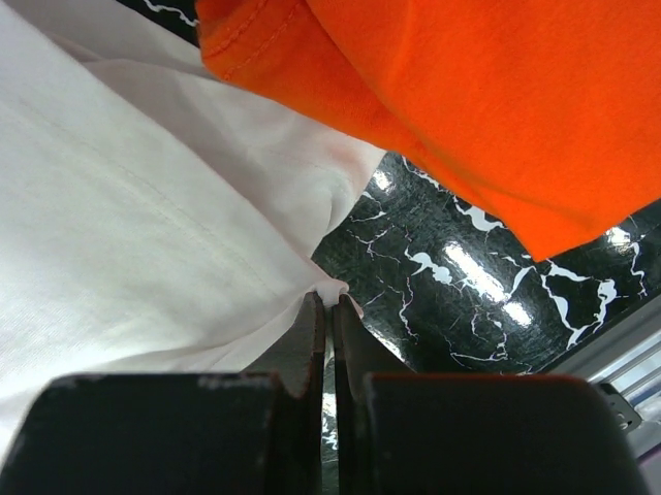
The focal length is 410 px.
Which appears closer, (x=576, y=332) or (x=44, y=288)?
(x=44, y=288)

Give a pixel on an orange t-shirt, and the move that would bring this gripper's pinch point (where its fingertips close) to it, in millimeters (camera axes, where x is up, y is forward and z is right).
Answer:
(485, 103), offset (61, -36, 44)

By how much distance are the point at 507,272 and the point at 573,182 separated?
8.8 cm

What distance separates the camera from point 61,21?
12.1 cm

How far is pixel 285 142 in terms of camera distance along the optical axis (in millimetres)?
142

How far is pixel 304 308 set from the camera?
0.128 metres

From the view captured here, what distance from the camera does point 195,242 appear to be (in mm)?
148

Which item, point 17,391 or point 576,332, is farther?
point 576,332

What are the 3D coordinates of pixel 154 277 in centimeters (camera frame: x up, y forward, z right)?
(-1.0, 15.2, -6.8)

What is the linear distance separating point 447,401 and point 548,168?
12.1cm

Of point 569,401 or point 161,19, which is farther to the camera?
point 161,19

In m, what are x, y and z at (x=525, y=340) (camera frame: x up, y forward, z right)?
(-0.055, 0.248, 0.118)

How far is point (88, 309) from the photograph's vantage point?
151 mm

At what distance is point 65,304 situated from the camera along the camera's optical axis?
148 mm

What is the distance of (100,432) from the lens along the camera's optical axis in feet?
0.103

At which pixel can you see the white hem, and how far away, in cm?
(333,292), 14.4 cm

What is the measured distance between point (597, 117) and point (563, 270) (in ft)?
0.393

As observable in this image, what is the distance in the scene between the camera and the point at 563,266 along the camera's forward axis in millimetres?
220

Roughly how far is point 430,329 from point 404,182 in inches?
3.66
